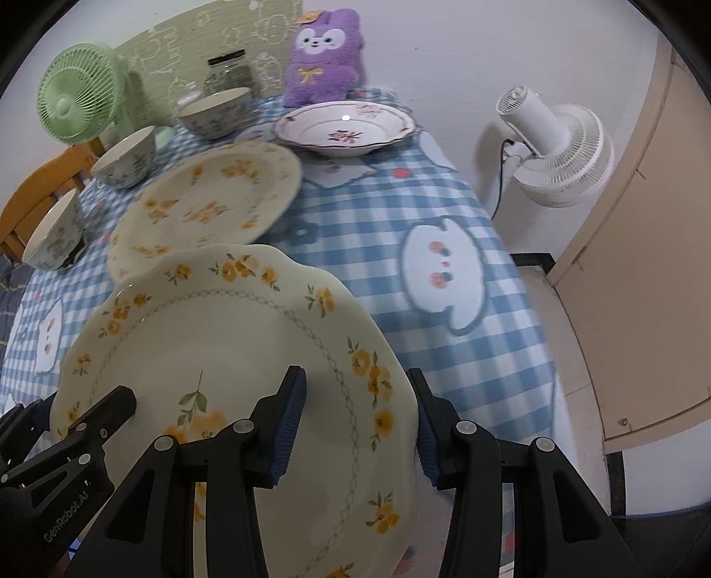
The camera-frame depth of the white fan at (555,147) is 39.8 centimetres.
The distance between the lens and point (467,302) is 18.3 centimetres.
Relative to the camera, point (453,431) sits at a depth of 7.1 centimetres.
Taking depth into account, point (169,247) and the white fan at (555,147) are 66.7 centimetres apart.
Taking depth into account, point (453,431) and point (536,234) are 118.3 centimetres apart.
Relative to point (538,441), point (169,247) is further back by 14.7 centimetres.
